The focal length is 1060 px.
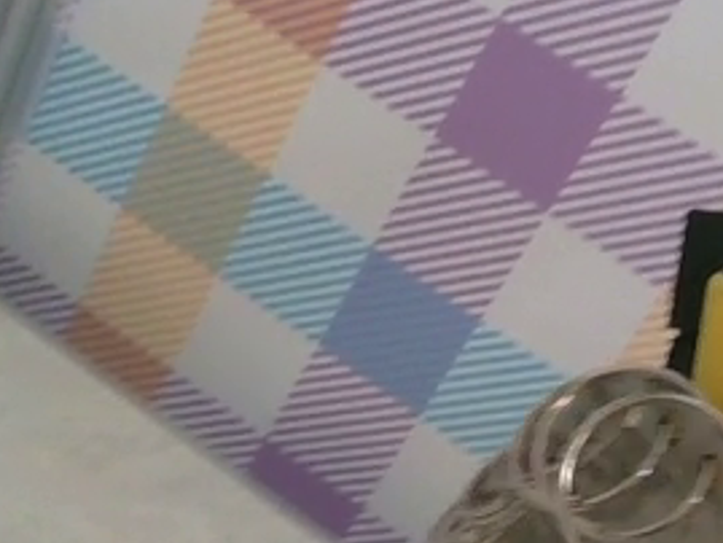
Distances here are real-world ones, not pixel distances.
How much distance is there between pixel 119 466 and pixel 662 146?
389 millimetres

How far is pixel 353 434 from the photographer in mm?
763

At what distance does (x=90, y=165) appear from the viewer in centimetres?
79.2

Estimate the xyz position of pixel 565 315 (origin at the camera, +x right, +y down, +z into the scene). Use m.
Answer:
(0.133, 0.029, 0.673)

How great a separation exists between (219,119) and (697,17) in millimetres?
328

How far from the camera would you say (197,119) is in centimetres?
74.5

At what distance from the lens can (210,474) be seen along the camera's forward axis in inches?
28.03

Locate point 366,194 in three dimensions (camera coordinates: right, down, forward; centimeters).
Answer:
(0.5, -5.1, 70.8)

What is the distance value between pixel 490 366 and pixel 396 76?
20.1 cm

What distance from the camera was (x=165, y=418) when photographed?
2.707 feet

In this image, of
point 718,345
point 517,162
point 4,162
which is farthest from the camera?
point 4,162

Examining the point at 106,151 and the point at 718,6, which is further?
the point at 106,151

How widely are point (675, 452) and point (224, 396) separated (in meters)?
0.683

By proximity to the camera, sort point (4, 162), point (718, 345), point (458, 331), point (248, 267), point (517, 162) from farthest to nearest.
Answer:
point (4, 162) > point (248, 267) > point (458, 331) > point (517, 162) > point (718, 345)

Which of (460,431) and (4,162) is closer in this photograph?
(460,431)

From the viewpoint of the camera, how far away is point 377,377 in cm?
74.2

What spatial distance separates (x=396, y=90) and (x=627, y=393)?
558mm

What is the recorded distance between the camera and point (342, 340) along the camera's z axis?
745mm

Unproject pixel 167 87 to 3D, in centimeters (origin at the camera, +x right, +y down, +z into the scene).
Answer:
(-13.0, -12.7, 74.8)

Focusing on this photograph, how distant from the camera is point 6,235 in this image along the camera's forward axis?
2.748 ft

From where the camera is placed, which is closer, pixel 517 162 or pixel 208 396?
pixel 517 162

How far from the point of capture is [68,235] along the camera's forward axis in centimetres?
81.5

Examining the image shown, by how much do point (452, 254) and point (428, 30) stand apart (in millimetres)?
144
